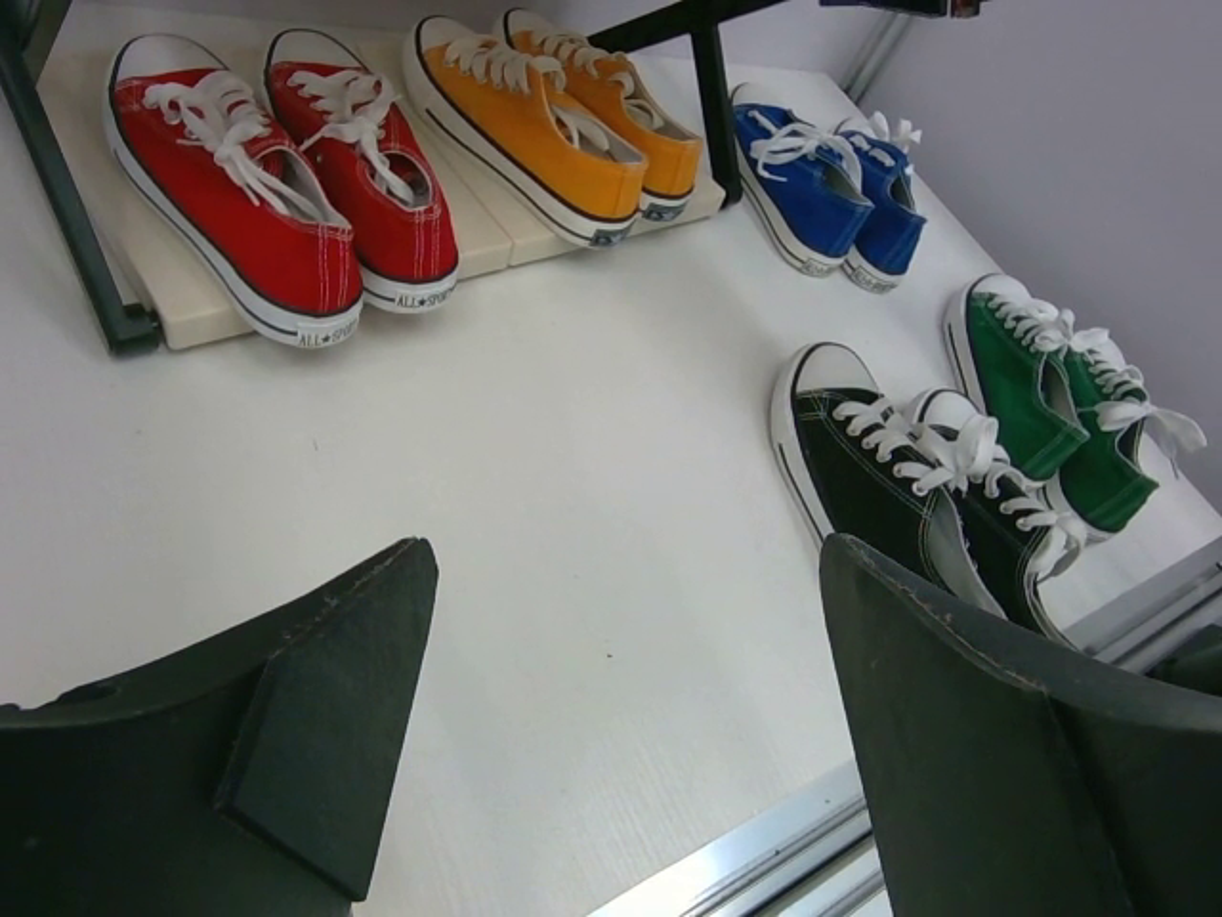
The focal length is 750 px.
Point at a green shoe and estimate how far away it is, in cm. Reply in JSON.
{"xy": [1007, 339], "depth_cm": 64.1}
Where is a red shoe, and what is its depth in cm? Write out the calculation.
Position in the image: (201, 151)
Opposite edges: (182, 234), (292, 146)
Apparent size = √((292 − 182)² + (234 − 146)²) = 141 px
Actual size ≈ 7.9 cm
Depth = focal length × actual size / apparent size = 750 × 7.9 / 141 = 42.0 cm
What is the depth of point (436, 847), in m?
0.325
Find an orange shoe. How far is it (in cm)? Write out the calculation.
Position in the image: (499, 100)
Opposite edges: (489, 167), (564, 80)
Apparent size = √((564 − 489)² + (167 − 80)²) = 115 px
Actual size ≈ 8.1 cm
Depth = focal length × actual size / apparent size = 750 × 8.1 / 115 = 52.8 cm
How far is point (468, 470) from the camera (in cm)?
43.9
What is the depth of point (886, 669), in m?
0.110
